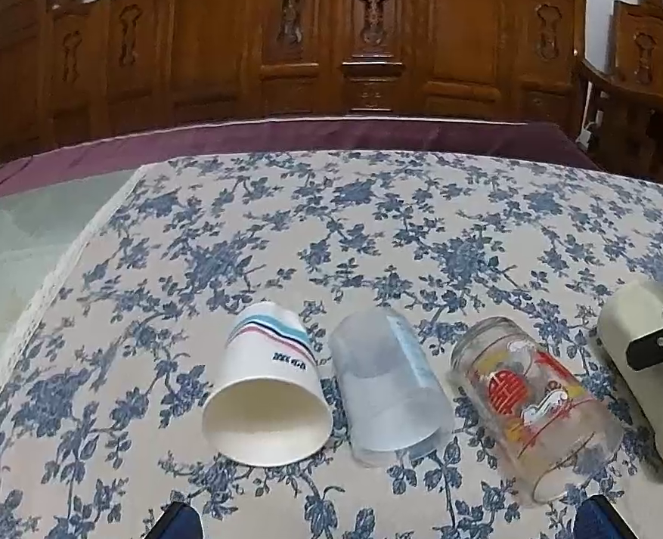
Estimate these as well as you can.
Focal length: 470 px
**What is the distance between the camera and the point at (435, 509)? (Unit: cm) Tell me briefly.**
About 22 cm.

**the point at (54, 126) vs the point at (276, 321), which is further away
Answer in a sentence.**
It would be the point at (54, 126).

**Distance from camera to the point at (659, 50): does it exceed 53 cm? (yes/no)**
yes

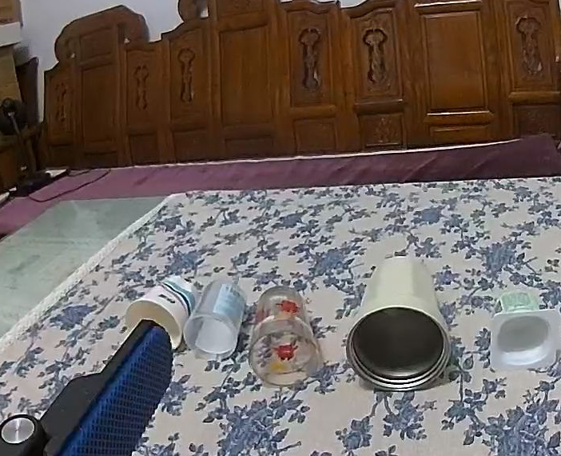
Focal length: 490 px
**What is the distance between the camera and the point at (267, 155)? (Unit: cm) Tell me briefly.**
About 169 cm.

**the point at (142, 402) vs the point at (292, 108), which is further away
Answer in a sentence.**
It would be the point at (292, 108).

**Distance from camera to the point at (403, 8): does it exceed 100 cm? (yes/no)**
yes

